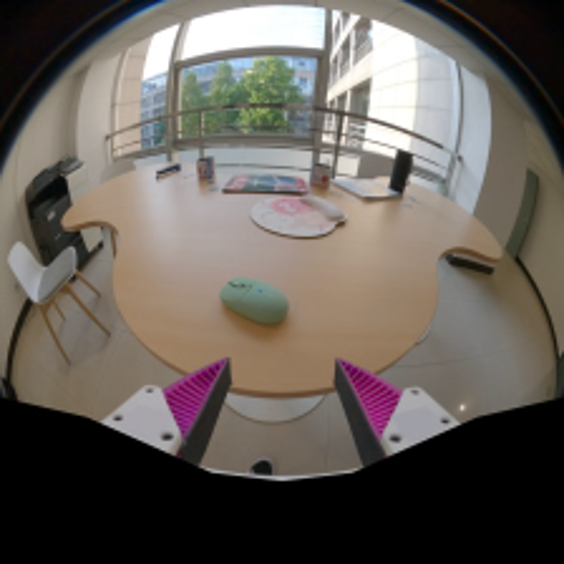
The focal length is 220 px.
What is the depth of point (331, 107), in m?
1.504
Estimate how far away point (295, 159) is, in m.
1.899
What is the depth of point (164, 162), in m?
1.942
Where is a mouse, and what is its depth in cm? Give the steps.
Pixel: (255, 300)
Opposite edges: (221, 289), (286, 310)
Span in pixels = sqrt((286 - 221)^2 + (310 - 289)^2) = 68 px
True span: about 9.9 cm
Depth = focal length * true span / span in pixels = 220 * 9.9 / 68 = 32.0 cm
